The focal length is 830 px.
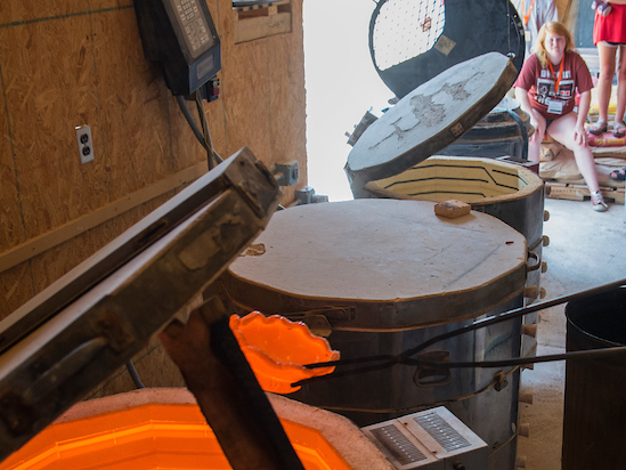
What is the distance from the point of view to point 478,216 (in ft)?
9.54

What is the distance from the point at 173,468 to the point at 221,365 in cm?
118

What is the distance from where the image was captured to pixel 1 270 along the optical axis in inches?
89.9

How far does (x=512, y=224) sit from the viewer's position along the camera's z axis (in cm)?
320

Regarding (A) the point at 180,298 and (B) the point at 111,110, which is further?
(B) the point at 111,110

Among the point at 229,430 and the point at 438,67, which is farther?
the point at 438,67

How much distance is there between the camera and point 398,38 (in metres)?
4.56

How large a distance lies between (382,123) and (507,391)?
4.89 ft

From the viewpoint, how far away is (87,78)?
260 cm

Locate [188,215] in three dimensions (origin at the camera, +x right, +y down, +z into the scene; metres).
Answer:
(-0.14, -0.02, 1.02)

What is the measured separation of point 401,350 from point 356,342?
0.44 ft

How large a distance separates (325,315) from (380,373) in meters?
0.25

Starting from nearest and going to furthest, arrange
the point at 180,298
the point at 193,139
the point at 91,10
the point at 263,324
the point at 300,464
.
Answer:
the point at 180,298 < the point at 300,464 < the point at 263,324 < the point at 91,10 < the point at 193,139

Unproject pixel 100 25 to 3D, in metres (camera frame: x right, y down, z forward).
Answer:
(-0.61, -0.61, 2.66)

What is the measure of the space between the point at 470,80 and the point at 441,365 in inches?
75.2

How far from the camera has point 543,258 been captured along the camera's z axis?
5.84 metres

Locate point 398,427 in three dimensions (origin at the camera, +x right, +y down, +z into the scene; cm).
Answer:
(21, 48, 203)

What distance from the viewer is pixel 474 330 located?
2435 mm

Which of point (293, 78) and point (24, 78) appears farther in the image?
point (293, 78)

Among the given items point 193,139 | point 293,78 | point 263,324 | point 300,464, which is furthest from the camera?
point 293,78

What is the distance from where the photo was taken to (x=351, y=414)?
95.4 inches

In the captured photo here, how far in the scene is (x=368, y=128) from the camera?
3.88 m

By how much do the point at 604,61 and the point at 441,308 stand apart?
6.62 metres
